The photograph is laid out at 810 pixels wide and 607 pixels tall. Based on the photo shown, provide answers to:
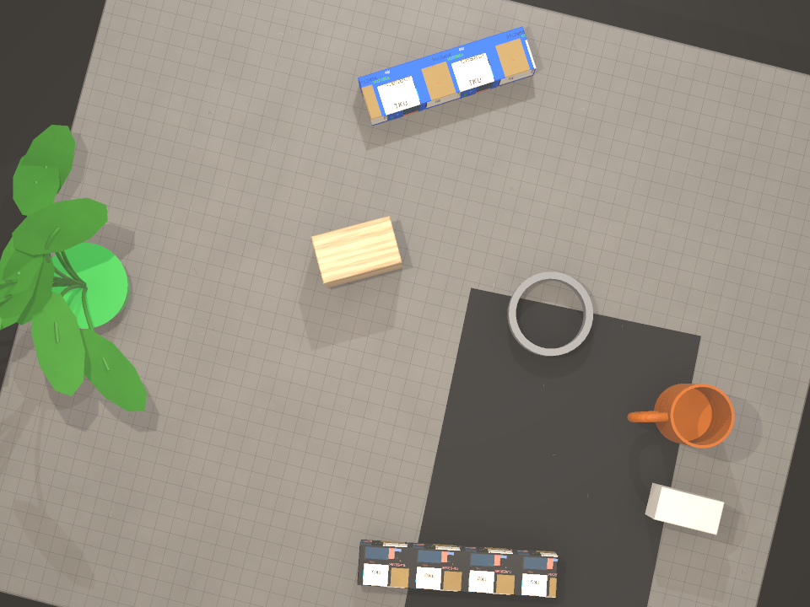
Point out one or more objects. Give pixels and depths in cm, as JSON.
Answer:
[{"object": "box", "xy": [457, 568], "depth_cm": 147.9}]

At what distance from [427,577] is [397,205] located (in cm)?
40.6

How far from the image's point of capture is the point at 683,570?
1518mm

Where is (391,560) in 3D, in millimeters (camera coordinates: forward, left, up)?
(1479, 15, -273)

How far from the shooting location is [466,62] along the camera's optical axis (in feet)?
4.952

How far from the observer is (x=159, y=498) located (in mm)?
1524

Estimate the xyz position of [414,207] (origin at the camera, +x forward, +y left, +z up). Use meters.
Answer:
(1.541, -0.011, 0.106)

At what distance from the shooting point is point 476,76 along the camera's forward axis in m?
1.509

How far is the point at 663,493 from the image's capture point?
1.462m

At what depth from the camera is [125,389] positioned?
138.0 centimetres

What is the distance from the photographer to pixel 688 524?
146.0cm

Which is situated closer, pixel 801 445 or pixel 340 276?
pixel 340 276

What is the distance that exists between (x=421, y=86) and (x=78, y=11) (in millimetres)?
936

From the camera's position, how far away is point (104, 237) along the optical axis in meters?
1.540

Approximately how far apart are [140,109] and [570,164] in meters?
0.481

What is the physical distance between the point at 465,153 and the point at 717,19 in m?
0.861

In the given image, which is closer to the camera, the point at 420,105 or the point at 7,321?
the point at 7,321

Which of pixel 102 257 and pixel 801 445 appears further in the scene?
pixel 801 445
